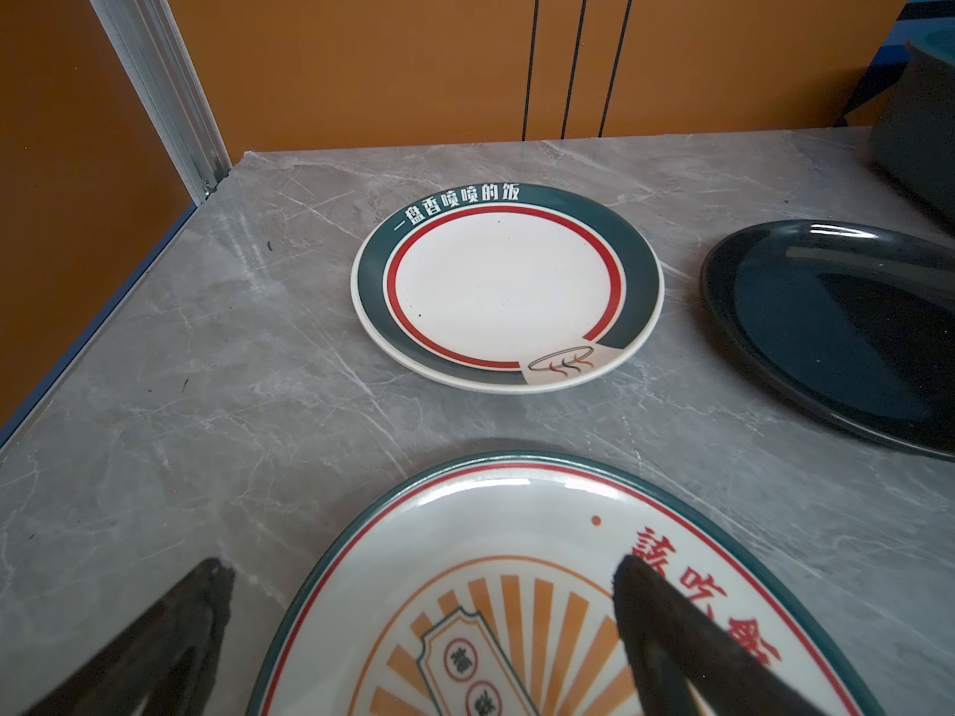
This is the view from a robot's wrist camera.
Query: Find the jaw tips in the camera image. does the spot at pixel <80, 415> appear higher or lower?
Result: The spot at pixel <80, 415> is higher in the camera image.
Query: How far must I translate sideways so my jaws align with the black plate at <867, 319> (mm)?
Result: 239 mm to the right, approximately.
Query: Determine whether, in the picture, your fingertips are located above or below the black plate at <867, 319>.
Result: In the picture, the fingertips are below the black plate at <867, 319>.
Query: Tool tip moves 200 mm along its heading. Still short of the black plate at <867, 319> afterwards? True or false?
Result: False.
